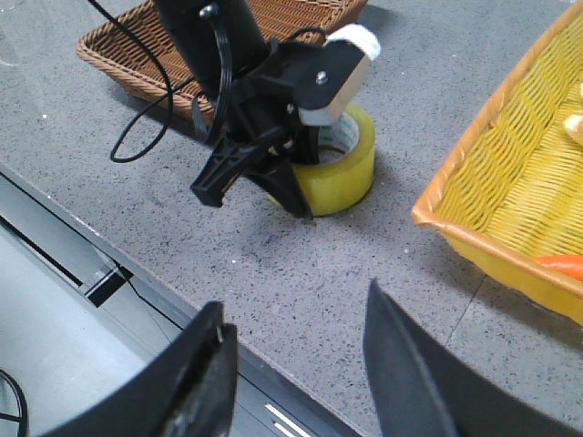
How far laterally do the gripper fingers have to travel to be aligned with the tape at 334,184, in inches? Leave out the unit. Count right as positive.
=> 1.3
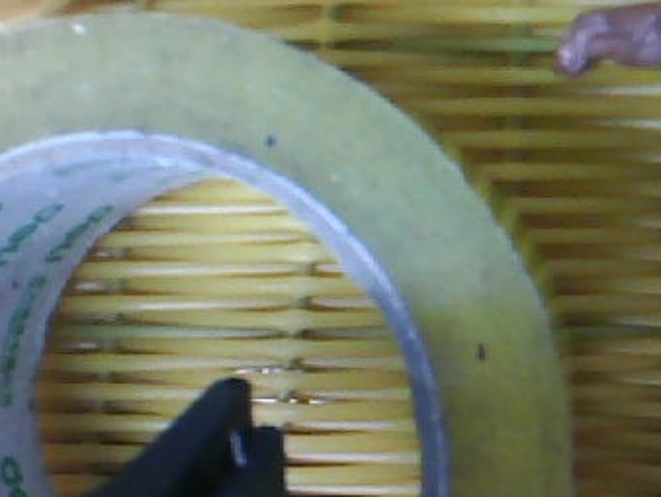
How far laterally do the gripper fingers have to travel to be aligned with the tape at 8,153, in inches? Leave out the unit. Positive means right.
=> -2.4
